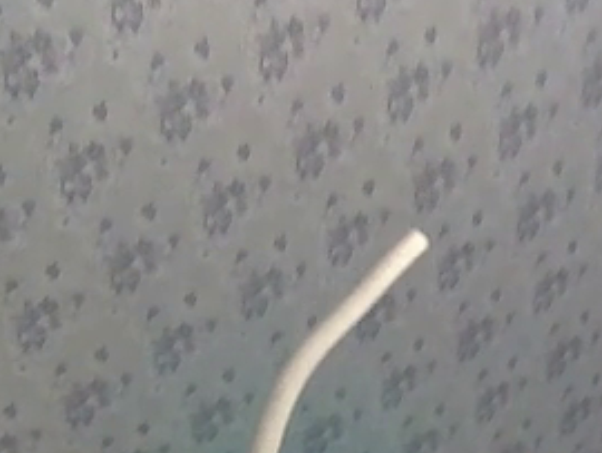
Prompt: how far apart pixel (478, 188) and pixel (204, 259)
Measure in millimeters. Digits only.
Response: 251

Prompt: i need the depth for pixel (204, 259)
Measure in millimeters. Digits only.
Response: 710

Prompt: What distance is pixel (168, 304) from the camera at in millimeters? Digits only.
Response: 713

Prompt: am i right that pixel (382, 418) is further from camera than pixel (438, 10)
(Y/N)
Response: Y.

